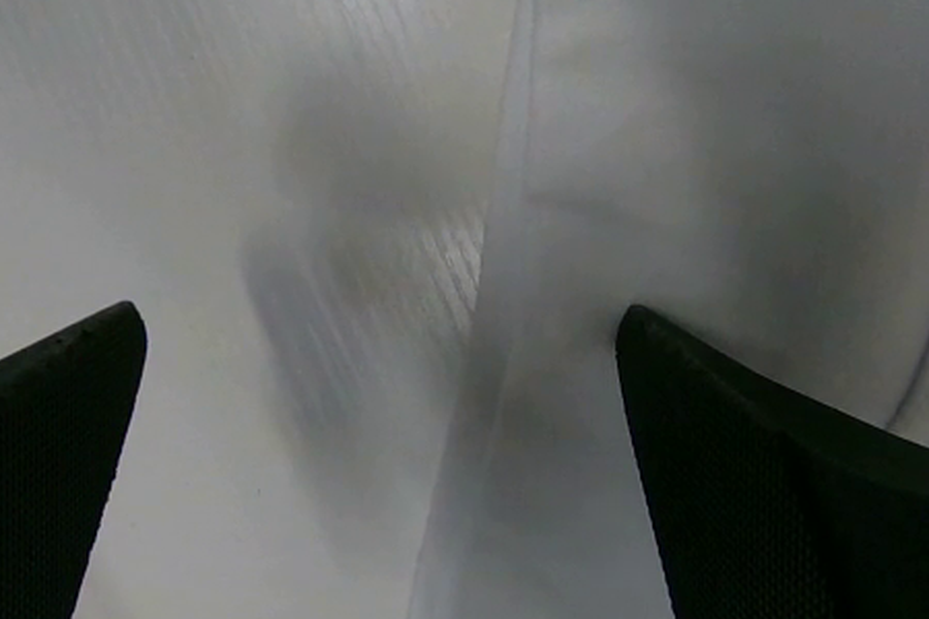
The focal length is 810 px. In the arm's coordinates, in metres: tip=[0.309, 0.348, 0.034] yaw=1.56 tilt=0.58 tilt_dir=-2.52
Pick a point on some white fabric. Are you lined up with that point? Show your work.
White fabric: pixel (779, 133)
Where the gripper would land: (415, 279)
Offset right in the image ≈ 0.062 m
Offset up in the image ≈ 0.039 m
Image right, in the arm's axes = (cos(yaw), sin(yaw)) = (cos(1.56), sin(1.56)) = (0.011, 1.000)
Image up, in the arm's axes = (-sin(yaw), cos(yaw)) = (-1.000, 0.011)
Move = offset right × image right + offset up × image up = 0.062 × (0.011, 1.000) + 0.039 × (-1.000, 0.011) = (-0.038, 0.062) m
Goal = tip + move = (0.309, 0.348) + (-0.038, 0.062) = (0.271, 0.410) m
Distance to move = √((-0.038)² + 0.062²) = 0.073 m
Lined up (within 0.02 m)? 0.073 ≥ 0.02, so no
